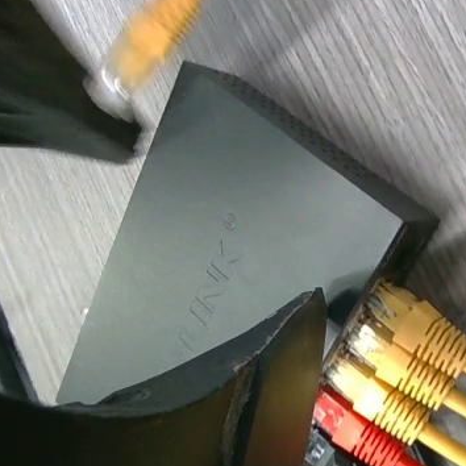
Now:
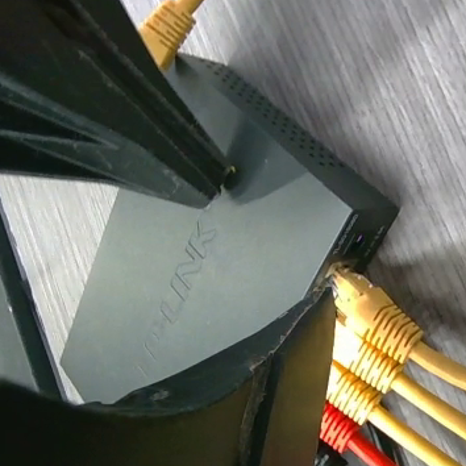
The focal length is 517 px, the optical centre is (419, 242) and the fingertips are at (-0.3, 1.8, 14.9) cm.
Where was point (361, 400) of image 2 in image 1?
[410, 420]
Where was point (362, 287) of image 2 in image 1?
[410, 301]
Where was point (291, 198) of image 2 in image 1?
[330, 210]
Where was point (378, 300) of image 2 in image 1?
[429, 314]
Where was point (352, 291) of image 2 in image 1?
[399, 306]
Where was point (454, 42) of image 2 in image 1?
out of view
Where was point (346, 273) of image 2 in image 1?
[390, 287]
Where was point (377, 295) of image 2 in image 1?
[426, 309]
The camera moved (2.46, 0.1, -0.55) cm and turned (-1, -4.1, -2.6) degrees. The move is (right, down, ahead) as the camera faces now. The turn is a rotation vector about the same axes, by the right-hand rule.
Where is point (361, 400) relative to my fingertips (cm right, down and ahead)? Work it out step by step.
In image 1: (410, 420)
Lens distortion: small
With the camera's turn undone = (410, 420) rotated by (1, 4.1, 2.6) degrees = (439, 410)
Disparity in x = 439 − 361 = 78 px
Pixels from centre = 439 − 419 = 20 px
Depth = (focal length × move right − pixels from centre × move ahead) ÷ disparity = (517 × 2.46 − 20 × (-0.55)) ÷ 78 = (1271.82 − (-11)) ÷ 78 = 1282.82 ÷ 78 = 16.4 cm
Right of the camera = (x − centre x) × depth ÷ focal length = (361 − 419) × 16.4 ÷ 517 = -1.8 cm
Down from the camera = (y − centre y) × depth ÷ focal length = (400 − 242) × 16.4 ÷ 517 = 5.0 cm
From the fingertips = (right, down, depth) − fingertips = (-1.8, 5.0, 16.4) − (-0.3, 1.8, 14.9) = (-1.5, 3.2, 1.5) cm
Between the fingers? no
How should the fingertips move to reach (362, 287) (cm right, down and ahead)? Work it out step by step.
In image 1: (410, 301)
Lens distortion: small
With the camera's turn undone = (410, 301) rotated by (1, 4.1, 2.6) degrees = (445, 292)
Disparity in x = 445 − 362 = 83 px
Pixels from centre = 445 − 419 = 26 px
Depth = (focal length × move right − pixels from centre × move ahead) ÷ disparity = (517 × 2.46 − 26 × (-0.55)) ÷ 83 = (1271.82 − (-14.3)) ÷ 83 = 1286.12 ÷ 83 = 15.5 cm
Right of the camera = (x − centre x) × depth ÷ focal length = (362 − 419) × 15.5 ÷ 517 = -1.7 cm
Down from the camera = (y − centre y) × depth ÷ focal length = (287 − 242) × 15.5 ÷ 517 = 1.3 cm
From the fingertips = (right, down, depth) − fingertips = (-1.7, 1.3, 15.5) − (-0.3, 1.8, 14.9) = (-1.4, -0.5, 0.6) cm
Between the fingers? maybe
